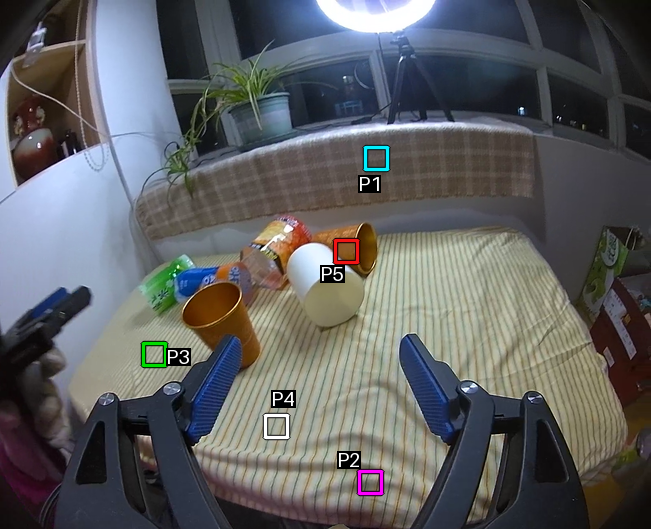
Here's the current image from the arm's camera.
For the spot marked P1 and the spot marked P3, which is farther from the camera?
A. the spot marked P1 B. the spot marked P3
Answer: A. the spot marked P1
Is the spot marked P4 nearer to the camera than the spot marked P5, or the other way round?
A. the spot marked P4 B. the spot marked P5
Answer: A. the spot marked P4
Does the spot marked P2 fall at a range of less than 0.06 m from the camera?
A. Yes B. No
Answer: B. No
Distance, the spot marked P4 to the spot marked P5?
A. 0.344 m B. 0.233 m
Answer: B. 0.233 m
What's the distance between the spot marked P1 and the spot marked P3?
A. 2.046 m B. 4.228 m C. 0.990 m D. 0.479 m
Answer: D. 0.479 m
